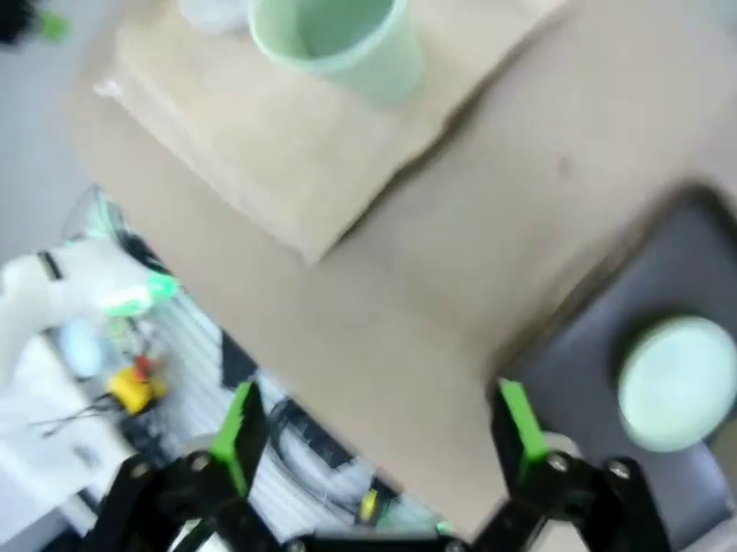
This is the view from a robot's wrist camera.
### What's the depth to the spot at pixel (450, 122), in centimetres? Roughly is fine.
33 centimetres

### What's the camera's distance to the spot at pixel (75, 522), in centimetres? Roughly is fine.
90 centimetres

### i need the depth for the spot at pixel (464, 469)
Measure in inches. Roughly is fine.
16 inches

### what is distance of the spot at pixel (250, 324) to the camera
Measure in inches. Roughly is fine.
17 inches

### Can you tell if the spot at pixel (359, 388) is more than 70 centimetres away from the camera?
nope

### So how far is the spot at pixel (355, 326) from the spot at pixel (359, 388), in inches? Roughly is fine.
3 inches

